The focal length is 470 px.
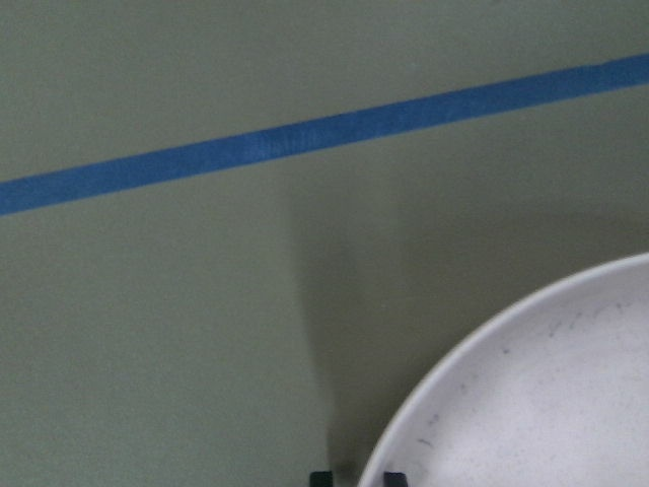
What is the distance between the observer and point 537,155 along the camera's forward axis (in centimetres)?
16.4

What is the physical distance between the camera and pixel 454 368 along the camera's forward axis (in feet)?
0.518

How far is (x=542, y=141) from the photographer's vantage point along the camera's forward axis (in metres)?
0.164

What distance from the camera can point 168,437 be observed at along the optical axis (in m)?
0.163

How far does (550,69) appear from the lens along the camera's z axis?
0.530ft

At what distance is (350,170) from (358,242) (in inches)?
0.97

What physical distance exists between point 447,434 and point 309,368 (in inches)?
2.04

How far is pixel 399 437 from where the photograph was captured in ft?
0.515

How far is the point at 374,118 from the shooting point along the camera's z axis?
0.521 feet

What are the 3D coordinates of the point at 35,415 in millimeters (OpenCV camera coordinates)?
(-98, 58, 159)

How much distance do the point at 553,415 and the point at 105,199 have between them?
16.9cm

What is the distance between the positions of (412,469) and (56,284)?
0.134 meters

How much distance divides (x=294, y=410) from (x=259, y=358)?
0.89 inches

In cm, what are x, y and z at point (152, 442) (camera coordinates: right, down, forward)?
(-6.0, 6.8, 16.3)

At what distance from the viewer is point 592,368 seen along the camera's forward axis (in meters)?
0.163

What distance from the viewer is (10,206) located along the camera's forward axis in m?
0.152

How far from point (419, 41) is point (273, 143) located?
0.060m

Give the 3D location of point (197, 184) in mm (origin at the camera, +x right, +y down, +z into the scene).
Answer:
(-42, -20, 156)
